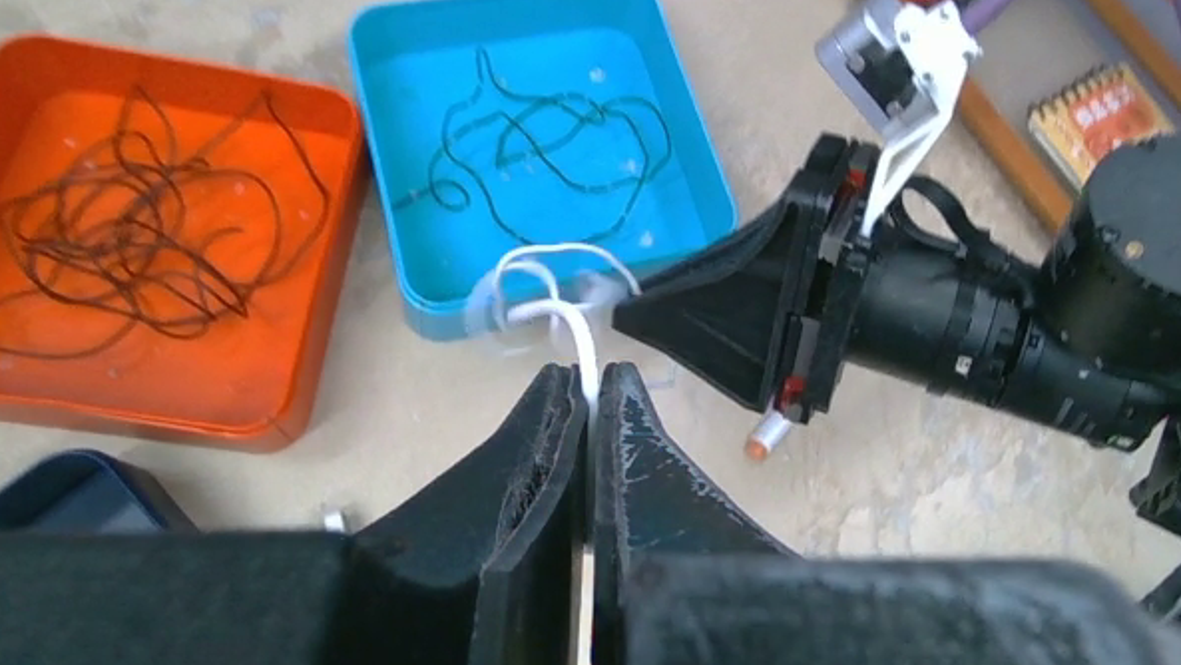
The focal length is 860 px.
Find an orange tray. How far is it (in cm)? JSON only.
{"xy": [26, 359], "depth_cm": 42.2}
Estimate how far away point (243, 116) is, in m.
0.49
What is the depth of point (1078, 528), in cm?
50.7
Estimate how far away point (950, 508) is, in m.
0.50
